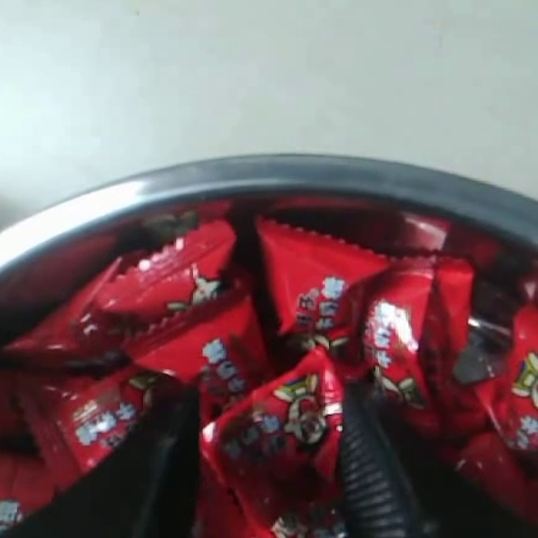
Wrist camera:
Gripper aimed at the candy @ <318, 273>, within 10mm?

No

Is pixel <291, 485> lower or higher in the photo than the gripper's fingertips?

Lower

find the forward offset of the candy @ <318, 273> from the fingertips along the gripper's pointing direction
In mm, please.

16mm

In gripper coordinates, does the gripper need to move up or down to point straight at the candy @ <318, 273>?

Up

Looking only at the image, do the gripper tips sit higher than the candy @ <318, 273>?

No

